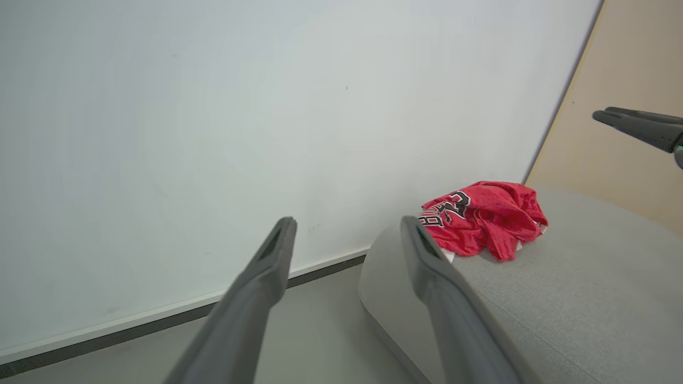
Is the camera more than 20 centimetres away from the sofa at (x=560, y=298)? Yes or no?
yes
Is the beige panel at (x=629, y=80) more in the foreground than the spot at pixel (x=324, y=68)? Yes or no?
no
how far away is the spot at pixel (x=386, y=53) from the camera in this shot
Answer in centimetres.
around 64.8 centimetres
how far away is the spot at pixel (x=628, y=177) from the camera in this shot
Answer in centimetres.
around 102.2 centimetres
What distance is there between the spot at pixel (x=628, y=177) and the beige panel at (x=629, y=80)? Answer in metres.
around 0.399 metres
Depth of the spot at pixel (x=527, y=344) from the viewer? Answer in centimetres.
around 38.1 centimetres
